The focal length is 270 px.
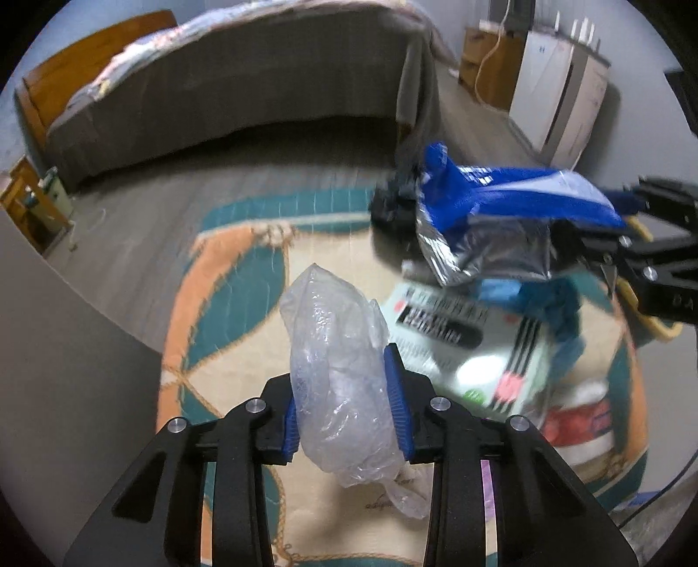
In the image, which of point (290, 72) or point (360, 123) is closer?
point (290, 72)

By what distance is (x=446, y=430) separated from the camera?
6.5 cm

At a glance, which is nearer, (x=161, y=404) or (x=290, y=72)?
(x=161, y=404)

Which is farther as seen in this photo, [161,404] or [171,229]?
[171,229]

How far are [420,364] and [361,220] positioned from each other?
16.2 centimetres

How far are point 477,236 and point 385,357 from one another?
73 millimetres

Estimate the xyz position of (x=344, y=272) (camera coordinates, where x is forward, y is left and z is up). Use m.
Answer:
(0.245, 0.005, 0.014)

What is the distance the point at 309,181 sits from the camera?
689mm

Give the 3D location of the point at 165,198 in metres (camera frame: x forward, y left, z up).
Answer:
(0.695, 0.608, 0.296)

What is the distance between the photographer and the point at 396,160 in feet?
2.317

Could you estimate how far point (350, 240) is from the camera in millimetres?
262

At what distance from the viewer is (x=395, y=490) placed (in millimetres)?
146

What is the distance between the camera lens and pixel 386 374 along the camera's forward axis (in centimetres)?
10.5

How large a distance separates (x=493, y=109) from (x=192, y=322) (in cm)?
171.3

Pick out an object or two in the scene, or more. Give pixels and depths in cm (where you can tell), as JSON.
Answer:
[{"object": "rug", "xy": [227, 305], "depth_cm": 22.7}, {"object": "clear bag", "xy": [336, 353]}, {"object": "white box", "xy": [471, 345], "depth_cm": 16.4}]

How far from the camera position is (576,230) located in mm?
102

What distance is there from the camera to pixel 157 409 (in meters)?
0.173

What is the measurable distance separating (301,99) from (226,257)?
0.603 metres
